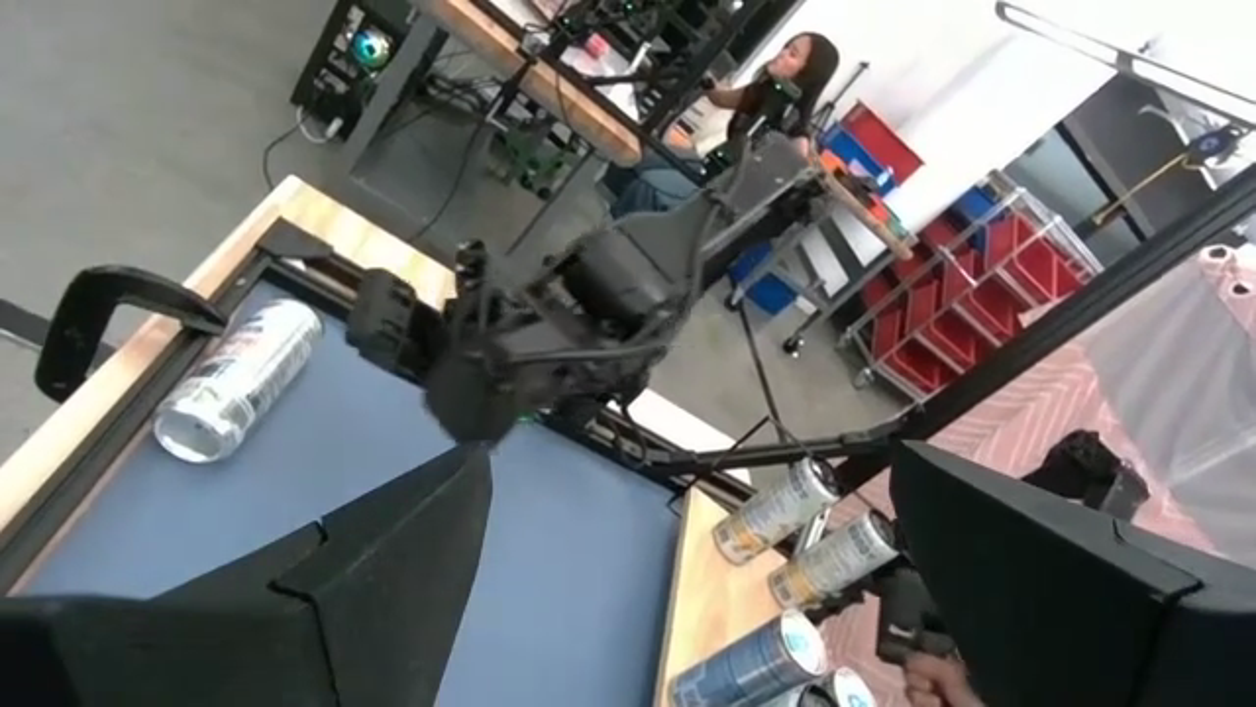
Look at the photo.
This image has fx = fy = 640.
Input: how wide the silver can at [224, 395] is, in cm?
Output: 5.6 cm
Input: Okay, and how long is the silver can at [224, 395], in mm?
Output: 160 mm
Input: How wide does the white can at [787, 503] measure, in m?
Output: 0.051 m
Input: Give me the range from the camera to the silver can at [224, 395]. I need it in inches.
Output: 18.2 in
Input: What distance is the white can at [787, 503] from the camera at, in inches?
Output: 26.5 in
